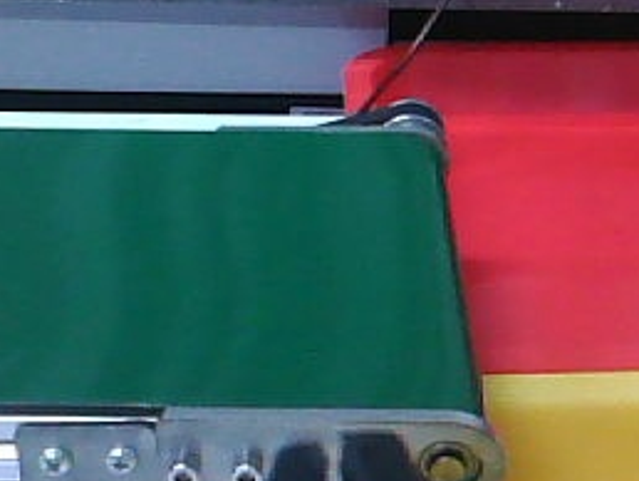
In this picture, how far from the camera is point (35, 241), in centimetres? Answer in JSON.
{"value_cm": 35.5}
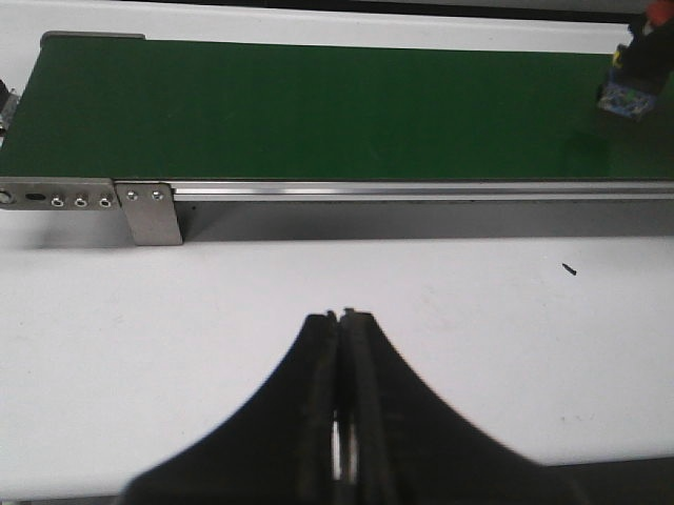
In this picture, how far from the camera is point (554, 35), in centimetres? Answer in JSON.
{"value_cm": 61.0}
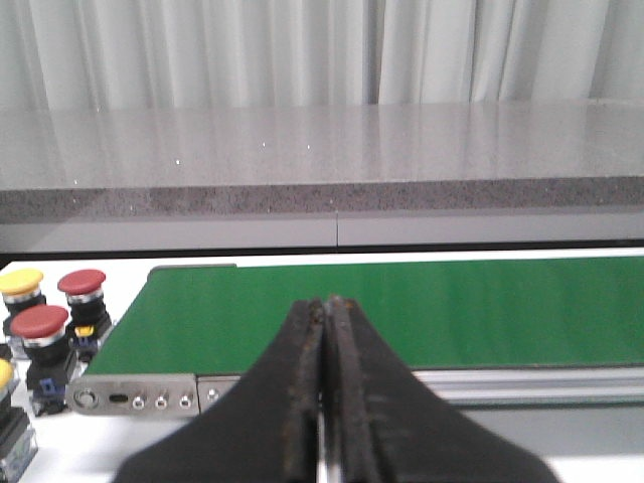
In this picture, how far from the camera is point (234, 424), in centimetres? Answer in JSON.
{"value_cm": 6.7}
